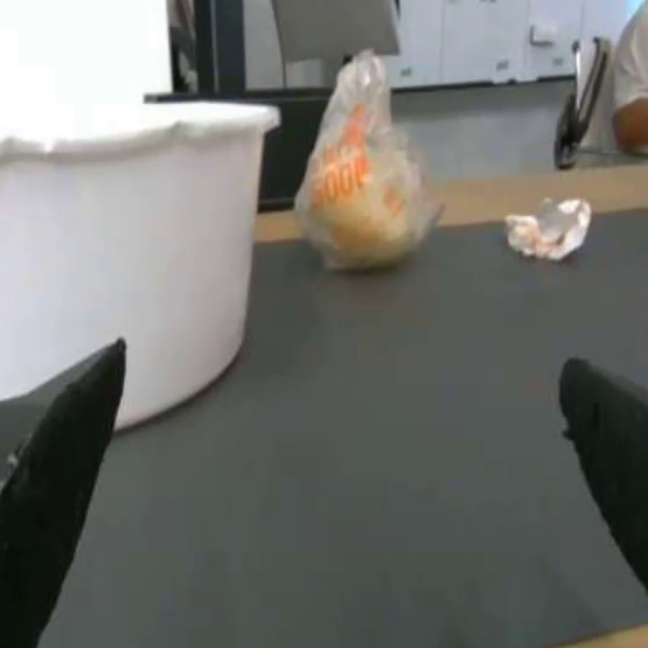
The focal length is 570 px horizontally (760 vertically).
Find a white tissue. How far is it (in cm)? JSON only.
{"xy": [549, 236], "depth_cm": 41.4}
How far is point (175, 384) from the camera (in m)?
0.24
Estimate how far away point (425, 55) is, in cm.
276.8
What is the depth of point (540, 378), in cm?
26.4
